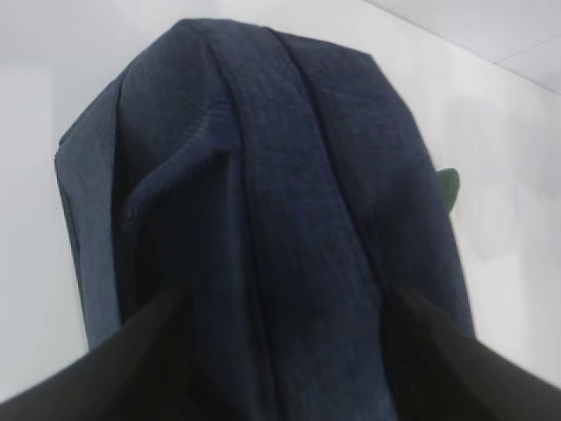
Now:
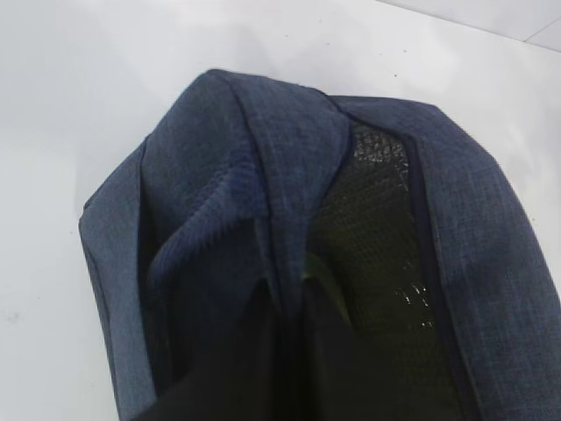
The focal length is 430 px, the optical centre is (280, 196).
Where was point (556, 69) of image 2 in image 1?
[520, 93]
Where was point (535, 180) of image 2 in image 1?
[489, 195]
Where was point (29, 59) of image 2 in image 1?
[31, 14]
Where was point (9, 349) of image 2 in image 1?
out of view
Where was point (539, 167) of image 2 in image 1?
[494, 184]
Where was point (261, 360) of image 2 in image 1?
on the gripper
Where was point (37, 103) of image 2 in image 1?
[37, 63]
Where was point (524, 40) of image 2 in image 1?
[497, 62]
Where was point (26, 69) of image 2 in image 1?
[28, 25]
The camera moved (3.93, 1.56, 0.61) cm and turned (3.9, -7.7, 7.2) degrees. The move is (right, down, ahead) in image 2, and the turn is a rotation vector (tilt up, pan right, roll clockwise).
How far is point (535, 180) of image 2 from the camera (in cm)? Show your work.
Match in image 1: (489, 195)
Lens distortion: small
With the camera's turn undone = (489, 195) rotated by (-3.9, 7.7, -7.2) degrees = (566, 193)
Shift in x = 566 - 535 = 31 px
Pixels from centre = 566 - 280 = 286 px
Depth = (focal length · move right - pixels from centre · move ahead) / shift = (430 · 3.93 - 286 · 0.61) / 31 = (1689.9 - 174.46) / 31 = 1515.44 / 31 = 48.9 cm
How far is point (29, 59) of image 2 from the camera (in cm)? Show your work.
Match in image 1: (31, 14)
Lens distortion: small
With the camera's turn undone = (31, 14) rotated by (-3.9, 7.7, -7.2) degrees = (91, 84)
Shift in x = 91 - 29 = 62 px
Pixels from centre = 91 - 280 = -189 px
Depth = (focal length · move right - pixels from centre · move ahead) / shift = (430 · 3.93 - (-189) · 0.61) / 62 = (1689.9 - (-115.29)) / 62 = 1805.19 / 62 = 29.1 cm
